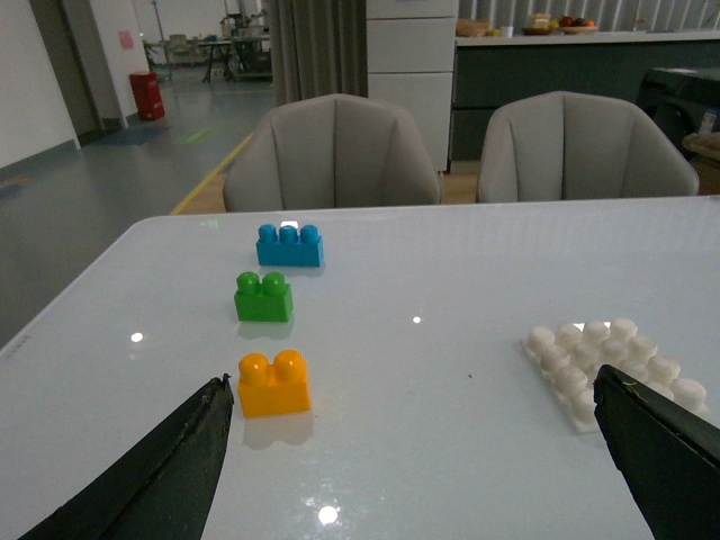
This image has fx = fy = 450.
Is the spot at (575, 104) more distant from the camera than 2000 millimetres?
No.
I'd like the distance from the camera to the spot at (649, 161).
~1061 millimetres.
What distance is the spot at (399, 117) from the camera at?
~1022 millimetres.
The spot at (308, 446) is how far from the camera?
~392 millimetres.
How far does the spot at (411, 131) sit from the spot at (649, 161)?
~578 millimetres.
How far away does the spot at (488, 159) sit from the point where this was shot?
~1037 millimetres.
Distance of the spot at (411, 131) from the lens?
~1026 millimetres.
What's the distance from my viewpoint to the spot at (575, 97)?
~1074 millimetres.
